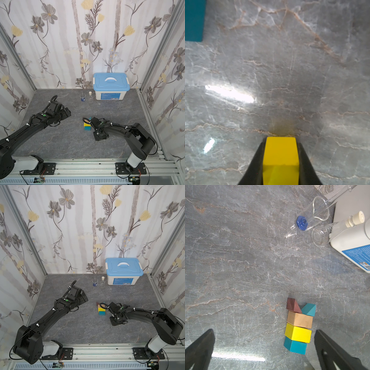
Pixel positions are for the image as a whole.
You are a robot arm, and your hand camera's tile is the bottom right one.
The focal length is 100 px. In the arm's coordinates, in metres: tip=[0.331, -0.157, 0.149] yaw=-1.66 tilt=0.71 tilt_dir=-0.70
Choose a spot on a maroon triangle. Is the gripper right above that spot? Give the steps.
Maroon triangle: at (292, 306)
Spot straight below the gripper: (234, 308)
Offset right in the picture ≈ 0.135 m
Offset up in the picture ≈ -0.002 m
Picture right, in the arm's axes = (cos(yaw), sin(yaw)) = (cos(-1.66), sin(-1.66)) = (-0.089, -0.996)
Picture up, in the arm's axes = (-sin(yaw), cos(yaw)) = (0.996, -0.089)
Move = offset right × picture right + offset up × picture up = 0.135 × (-0.089, -0.996) + (-0.002) × (0.996, -0.089) = (-0.014, -0.134) m
New position = tip + move = (0.331, -0.157) + (-0.014, -0.134) = (0.317, -0.291) m
Length of the move = √((-0.014)² + (-0.134)²) = 0.135 m
Lined up (within 0.02 m)? 0.135 ≥ 0.02, so no
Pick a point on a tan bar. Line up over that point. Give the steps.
Tan bar: at (300, 320)
Spot straight below the gripper: (234, 308)
Offset right in the picture ≈ 0.151 m
Offset up in the picture ≈ -0.035 m
Picture right, in the arm's axes = (cos(yaw), sin(yaw)) = (cos(-1.66), sin(-1.66)) = (-0.089, -0.996)
Picture up, in the arm's axes = (-sin(yaw), cos(yaw)) = (0.996, -0.089)
Move = offset right × picture right + offset up × picture up = 0.151 × (-0.089, -0.996) + (-0.035) × (0.996, -0.089) = (-0.048, -0.147) m
New position = tip + move = (0.331, -0.157) + (-0.048, -0.147) = (0.283, -0.304) m
Length of the move = √((-0.048)² + (-0.147)²) = 0.155 m
Already lined up (within 0.02 m)? 0.155 ≥ 0.02, so no
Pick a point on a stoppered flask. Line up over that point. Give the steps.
Stoppered flask: at (322, 234)
Spot straight below the gripper: (234, 308)
Offset right in the picture ≈ 0.287 m
Offset up in the picture ≈ 0.206 m
Picture right, in the arm's axes = (cos(yaw), sin(yaw)) = (cos(-1.66), sin(-1.66)) = (-0.089, -0.996)
Picture up, in the arm's axes = (-sin(yaw), cos(yaw)) = (0.996, -0.089)
Move = offset right × picture right + offset up × picture up = 0.287 × (-0.089, -0.996) + 0.206 × (0.996, -0.089) = (0.180, -0.304) m
New position = tip + move = (0.331, -0.157) + (0.180, -0.304) = (0.511, -0.461) m
Length of the move = √(0.180² + (-0.304)²) = 0.353 m
Already lined up (within 0.02 m)? 0.353 ≥ 0.02, so no
